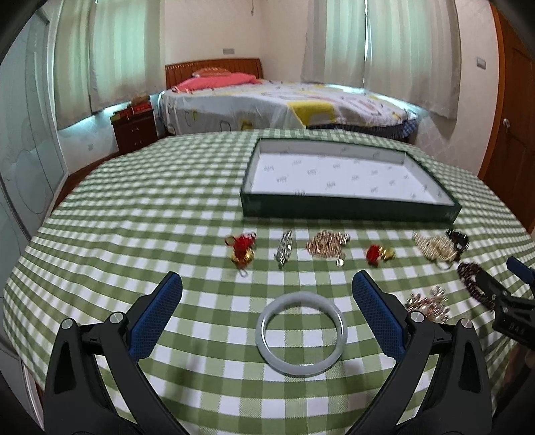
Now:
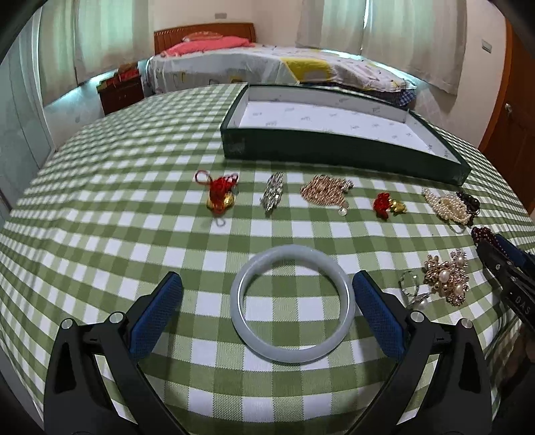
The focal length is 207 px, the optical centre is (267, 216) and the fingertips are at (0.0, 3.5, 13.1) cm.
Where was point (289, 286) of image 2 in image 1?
[297, 322]
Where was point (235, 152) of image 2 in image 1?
[252, 212]
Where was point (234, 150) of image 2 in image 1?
[251, 209]
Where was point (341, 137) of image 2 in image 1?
[341, 198]
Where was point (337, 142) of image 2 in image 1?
[337, 202]
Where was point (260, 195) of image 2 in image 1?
[274, 251]
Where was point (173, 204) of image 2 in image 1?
[203, 257]
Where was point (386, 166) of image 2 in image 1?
[380, 217]
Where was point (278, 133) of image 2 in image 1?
[288, 198]
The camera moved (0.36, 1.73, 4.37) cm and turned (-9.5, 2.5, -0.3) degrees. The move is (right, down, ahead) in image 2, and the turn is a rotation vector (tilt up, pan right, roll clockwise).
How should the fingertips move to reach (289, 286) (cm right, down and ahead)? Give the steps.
Same point in image 1: (297, 322)
Lens distortion: too large to triangulate
Depth ≈ 11.7 cm
Right of the camera ≈ 1.3 cm
Down from the camera ≈ 4.1 cm
Offset = (right, down, depth) − fingertips = (1.3, 4.1, 11.7) − (0.0, 3.5, 13.1) = (1.3, 0.6, -1.4) cm
If I closed now, would that point be between the fingertips? yes
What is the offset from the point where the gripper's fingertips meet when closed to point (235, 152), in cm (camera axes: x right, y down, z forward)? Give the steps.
Same point in image 1: (252, 212)
Lens distortion: too large to triangulate
Depth ≈ 19.4 cm
Right of the camera ≈ -3.1 cm
Down from the camera ≈ -6.2 cm
Offset = (right, down, depth) − fingertips = (-3.1, -6.2, 19.4) − (0.0, 3.5, 13.1) = (-3.1, -9.7, 6.3) cm
If I closed now, would that point be between the fingertips? no
